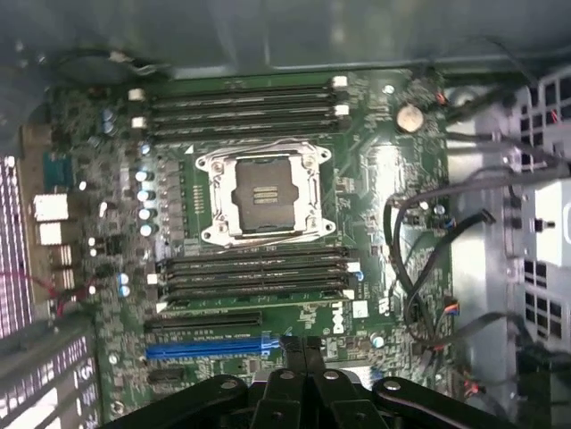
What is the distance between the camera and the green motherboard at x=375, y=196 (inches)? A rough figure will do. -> 11
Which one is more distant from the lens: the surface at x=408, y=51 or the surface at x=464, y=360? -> surface at x=464, y=360
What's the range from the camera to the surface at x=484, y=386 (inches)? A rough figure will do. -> 11
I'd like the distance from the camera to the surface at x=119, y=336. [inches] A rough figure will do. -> 11
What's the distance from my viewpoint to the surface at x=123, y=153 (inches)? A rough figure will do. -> 11
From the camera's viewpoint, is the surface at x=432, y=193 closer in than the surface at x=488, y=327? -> Yes.
